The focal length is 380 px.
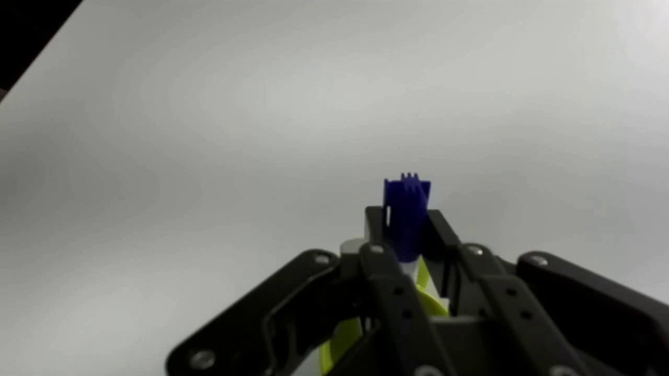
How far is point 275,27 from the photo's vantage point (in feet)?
1.115

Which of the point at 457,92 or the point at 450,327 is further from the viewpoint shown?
the point at 457,92

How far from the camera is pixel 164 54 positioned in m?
0.339

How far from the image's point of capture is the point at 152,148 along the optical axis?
333 mm

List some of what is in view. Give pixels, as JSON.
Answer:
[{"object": "mug", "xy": [340, 340]}]

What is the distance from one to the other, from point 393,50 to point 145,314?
311 millimetres

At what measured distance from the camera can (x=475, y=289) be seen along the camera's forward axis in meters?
0.106

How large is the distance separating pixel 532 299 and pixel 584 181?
11.26 inches

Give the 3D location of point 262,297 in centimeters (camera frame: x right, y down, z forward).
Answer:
(-2.0, 2.9, 10.2)

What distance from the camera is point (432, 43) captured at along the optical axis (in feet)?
1.107

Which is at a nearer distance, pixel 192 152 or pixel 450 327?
pixel 450 327

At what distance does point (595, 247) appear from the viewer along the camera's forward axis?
324mm

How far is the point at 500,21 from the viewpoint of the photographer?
1.110ft

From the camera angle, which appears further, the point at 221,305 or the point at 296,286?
the point at 221,305

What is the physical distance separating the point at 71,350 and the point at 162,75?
24.7 cm

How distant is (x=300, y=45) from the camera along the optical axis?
13.32 inches

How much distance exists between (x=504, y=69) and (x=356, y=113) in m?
0.135

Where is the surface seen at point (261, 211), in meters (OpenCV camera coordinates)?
(-0.064, 0.019, 0.329)
